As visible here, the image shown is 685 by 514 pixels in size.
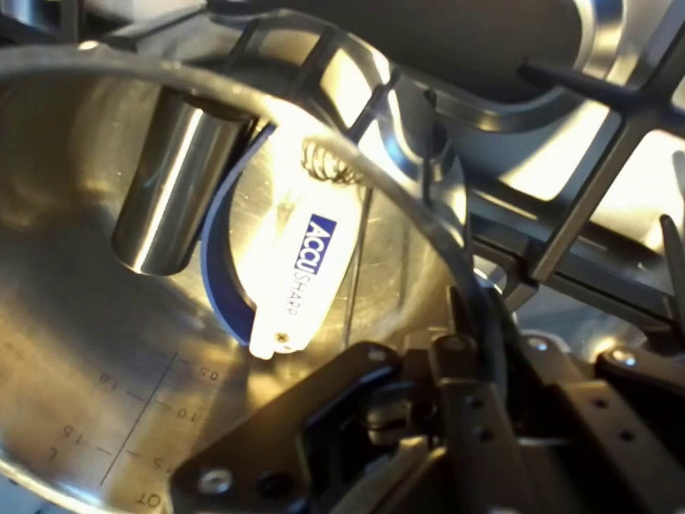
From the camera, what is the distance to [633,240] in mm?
318

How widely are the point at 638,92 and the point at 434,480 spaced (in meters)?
0.224

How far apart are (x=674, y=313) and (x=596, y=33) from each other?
0.161 m

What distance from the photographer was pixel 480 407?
3.70 inches

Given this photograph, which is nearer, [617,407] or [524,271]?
[617,407]

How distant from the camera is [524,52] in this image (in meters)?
0.278

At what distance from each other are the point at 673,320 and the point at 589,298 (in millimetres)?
47

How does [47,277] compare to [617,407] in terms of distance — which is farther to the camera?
[47,277]

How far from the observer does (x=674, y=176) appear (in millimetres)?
296

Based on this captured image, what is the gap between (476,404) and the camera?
9.5 centimetres

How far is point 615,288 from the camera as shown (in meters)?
0.305

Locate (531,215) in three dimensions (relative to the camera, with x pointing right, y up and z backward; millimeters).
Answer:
(120, 26, -325)

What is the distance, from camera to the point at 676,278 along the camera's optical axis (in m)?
0.266

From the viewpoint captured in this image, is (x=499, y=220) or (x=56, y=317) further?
(x=499, y=220)

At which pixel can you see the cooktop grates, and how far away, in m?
(643,106), 0.237 m

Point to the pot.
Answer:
[122, 308]

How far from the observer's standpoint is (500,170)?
1.082 feet

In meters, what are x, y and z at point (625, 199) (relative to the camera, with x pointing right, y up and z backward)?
(0.171, 0.035, -0.309)

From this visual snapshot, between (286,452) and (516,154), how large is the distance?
0.276m
